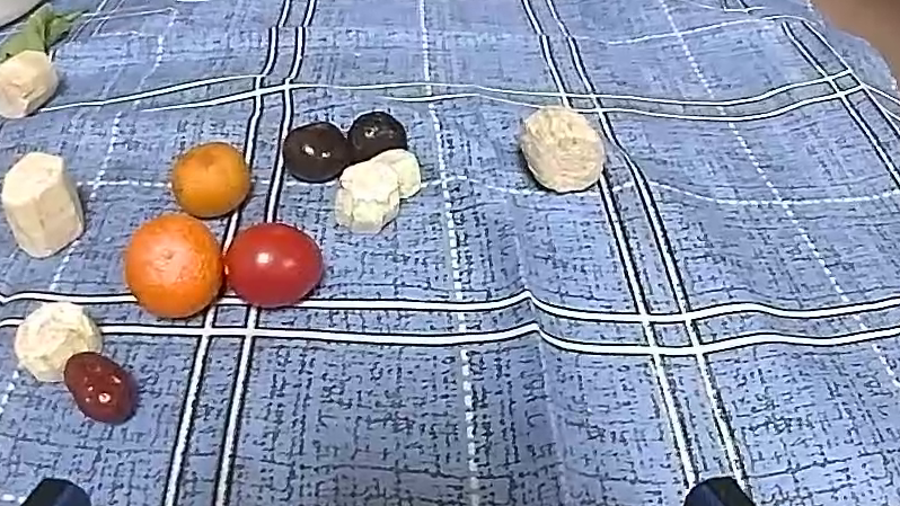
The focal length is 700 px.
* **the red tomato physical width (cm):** 3
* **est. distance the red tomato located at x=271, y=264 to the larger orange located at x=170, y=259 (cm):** 3
